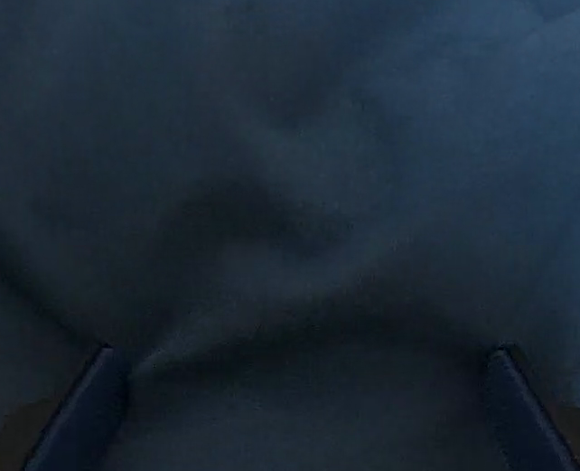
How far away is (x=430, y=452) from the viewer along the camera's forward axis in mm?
98

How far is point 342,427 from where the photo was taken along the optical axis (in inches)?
3.95

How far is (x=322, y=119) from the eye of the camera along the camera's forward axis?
4.40 inches

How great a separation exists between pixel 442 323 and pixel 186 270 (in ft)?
0.165

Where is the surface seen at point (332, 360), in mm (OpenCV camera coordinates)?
(8, 24, 105)

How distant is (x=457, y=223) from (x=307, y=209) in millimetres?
29

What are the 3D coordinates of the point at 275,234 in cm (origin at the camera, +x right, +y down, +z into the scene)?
(-0.3, 0.0, 10.7)

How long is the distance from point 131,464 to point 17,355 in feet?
0.110

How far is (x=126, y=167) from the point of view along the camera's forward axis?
11.1 centimetres

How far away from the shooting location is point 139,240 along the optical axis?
0.109m

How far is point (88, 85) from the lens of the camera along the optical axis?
114mm

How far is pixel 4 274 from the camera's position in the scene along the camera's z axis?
11.3 cm

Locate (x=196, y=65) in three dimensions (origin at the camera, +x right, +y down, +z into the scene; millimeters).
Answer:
(-20, -35, 113)

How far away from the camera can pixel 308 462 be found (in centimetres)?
9.8

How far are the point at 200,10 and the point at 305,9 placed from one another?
2.3 centimetres

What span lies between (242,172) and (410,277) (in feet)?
0.124

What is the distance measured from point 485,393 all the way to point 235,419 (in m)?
0.048

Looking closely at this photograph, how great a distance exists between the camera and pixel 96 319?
0.360ft
